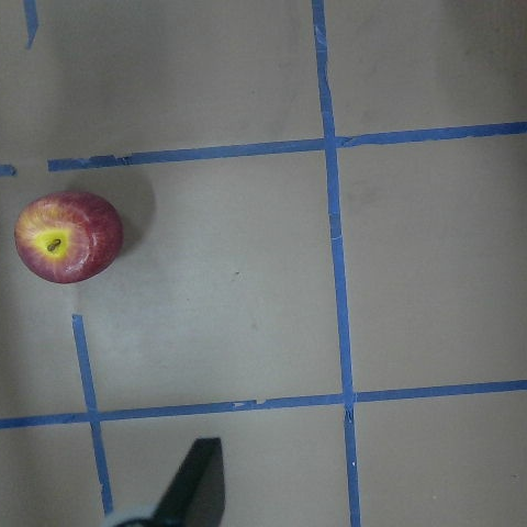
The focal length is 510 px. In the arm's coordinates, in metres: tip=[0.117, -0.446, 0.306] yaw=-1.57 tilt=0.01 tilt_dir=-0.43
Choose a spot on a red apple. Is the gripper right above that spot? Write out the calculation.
Red apple: at (67, 231)
Where the gripper would land: (350, 291)
Gap right in the picture ≈ -0.219 m
Gap up in the picture ≈ 0.063 m
Picture right, in the arm's axes = (cos(yaw), sin(yaw)) = (cos(-1.57), sin(-1.57)) = (0.001, -1.000)
Picture up, in the arm's axes = (-sin(yaw), cos(yaw)) = (1.000, 0.001)
Move = gap right · picture right + gap up · picture up = -0.219 · (0.001, -1.000) + 0.063 · (1.000, 0.001) = (0.063, 0.219) m
Target = tip + move = (0.117, -0.446) + (0.063, 0.219) = (0.180, -0.227) m
Length of the move = √(0.063² + 0.219²) = 0.228 m
Lined up (within 0.02 m)? 0.228 ≥ 0.02, so no
